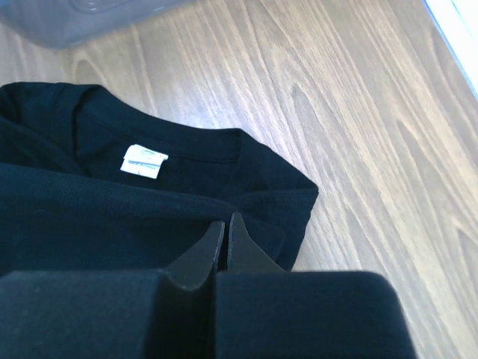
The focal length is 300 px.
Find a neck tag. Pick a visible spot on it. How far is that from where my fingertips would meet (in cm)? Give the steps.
Where the fingertips would meet: at (230, 220), depth ≈ 14.9 cm
Neck tag: at (143, 161), depth ≈ 24.3 cm
Forward = object depth - fingertip depth = 24.3 - 14.9 = 9.4 cm
Right of the fingertips ≈ -7.4 cm
Down from the fingertips ≈ -3.6 cm
Distance = sqrt(forward^2 + right^2 + down^2) = sqrt(9.4^2 + (-7.4)^2 + (-3.6)^2) = 12.5 cm
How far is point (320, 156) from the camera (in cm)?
24.4
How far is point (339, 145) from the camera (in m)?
0.24
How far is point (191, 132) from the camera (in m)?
0.25
